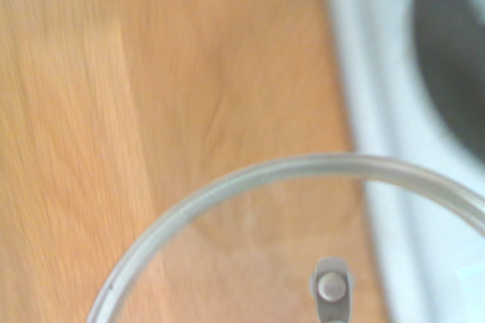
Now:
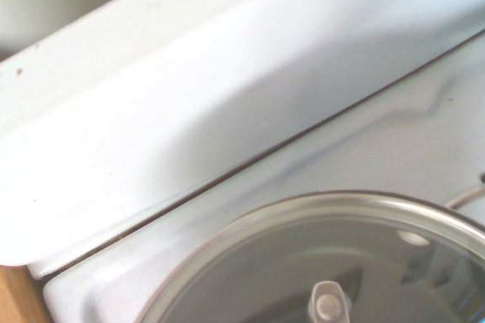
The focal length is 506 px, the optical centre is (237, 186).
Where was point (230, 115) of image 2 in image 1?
out of view
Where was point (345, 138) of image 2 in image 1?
out of view
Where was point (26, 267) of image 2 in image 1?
out of view
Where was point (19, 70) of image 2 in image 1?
out of view
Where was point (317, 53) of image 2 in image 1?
out of view
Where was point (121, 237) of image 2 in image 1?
out of view
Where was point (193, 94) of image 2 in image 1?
out of view
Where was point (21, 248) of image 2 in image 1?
out of view
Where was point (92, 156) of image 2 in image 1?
out of view
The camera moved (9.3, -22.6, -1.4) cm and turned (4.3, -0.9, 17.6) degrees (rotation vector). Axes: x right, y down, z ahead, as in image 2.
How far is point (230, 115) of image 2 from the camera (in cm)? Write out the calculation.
In image 1: out of view, so can't triangulate
Depth ≈ 24.2 cm
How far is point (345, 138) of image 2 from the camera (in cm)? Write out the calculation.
In image 1: out of view, so can't triangulate
Depth ≈ 29.5 cm
